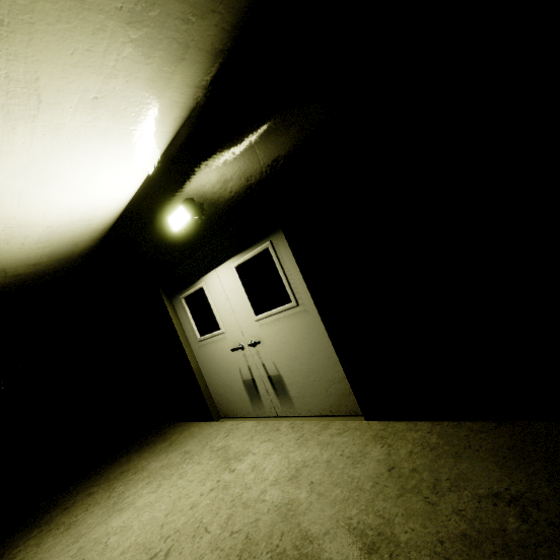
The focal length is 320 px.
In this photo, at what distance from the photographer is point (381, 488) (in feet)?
7.42

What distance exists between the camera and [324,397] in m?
3.71

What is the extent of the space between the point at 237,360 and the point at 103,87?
3494mm

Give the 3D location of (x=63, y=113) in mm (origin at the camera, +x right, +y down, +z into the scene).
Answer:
(-1700, -1315, 2569)

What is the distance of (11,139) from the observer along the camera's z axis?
2624 mm

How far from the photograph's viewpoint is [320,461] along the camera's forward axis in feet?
9.60

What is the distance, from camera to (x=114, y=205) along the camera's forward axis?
4456mm

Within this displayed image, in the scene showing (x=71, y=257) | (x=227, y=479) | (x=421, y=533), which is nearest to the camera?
(x=421, y=533)

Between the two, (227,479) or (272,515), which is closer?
(272,515)

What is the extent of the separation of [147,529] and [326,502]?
6.10ft

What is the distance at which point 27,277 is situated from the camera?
579cm

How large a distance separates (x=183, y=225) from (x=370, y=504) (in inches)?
140

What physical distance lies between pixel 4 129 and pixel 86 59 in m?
0.91

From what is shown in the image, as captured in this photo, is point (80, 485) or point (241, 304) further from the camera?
point (80, 485)

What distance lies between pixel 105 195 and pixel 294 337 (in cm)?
293

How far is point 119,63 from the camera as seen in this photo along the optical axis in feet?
7.63

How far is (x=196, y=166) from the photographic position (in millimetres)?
3949

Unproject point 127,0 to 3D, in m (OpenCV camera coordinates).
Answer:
(-0.91, -1.68, 1.93)

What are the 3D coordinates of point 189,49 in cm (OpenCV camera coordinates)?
(-69, -176, 244)

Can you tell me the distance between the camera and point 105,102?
8.64ft

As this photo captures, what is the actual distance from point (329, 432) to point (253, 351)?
1474 mm

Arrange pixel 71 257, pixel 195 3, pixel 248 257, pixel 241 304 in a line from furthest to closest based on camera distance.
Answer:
pixel 71 257
pixel 241 304
pixel 248 257
pixel 195 3

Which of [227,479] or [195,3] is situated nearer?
[195,3]
